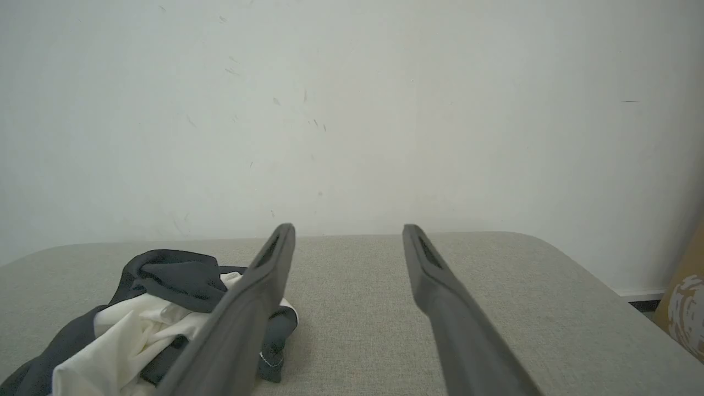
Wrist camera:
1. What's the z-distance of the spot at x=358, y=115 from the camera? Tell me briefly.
Roughly 56.1cm.
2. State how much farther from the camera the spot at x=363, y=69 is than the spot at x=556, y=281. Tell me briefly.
Around 16.6cm, I think.
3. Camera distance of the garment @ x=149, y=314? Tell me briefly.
23.9cm.
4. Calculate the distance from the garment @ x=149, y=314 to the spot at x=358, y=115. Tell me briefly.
I get 46.7cm.
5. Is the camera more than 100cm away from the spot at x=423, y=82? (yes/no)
No
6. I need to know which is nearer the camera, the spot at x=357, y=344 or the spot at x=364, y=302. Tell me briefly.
It looks like the spot at x=357, y=344 is nearer.
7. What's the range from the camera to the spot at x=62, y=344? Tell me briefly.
21.3cm.
